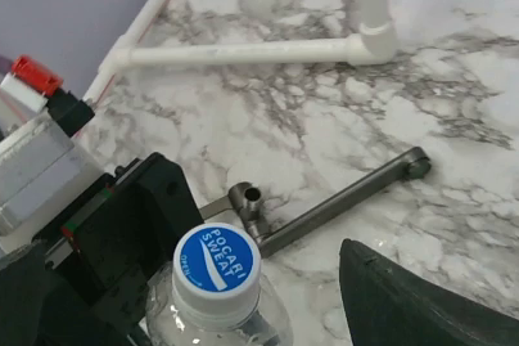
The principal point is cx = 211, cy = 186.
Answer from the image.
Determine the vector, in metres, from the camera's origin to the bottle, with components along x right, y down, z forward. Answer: [0.003, 0.052, 0.181]
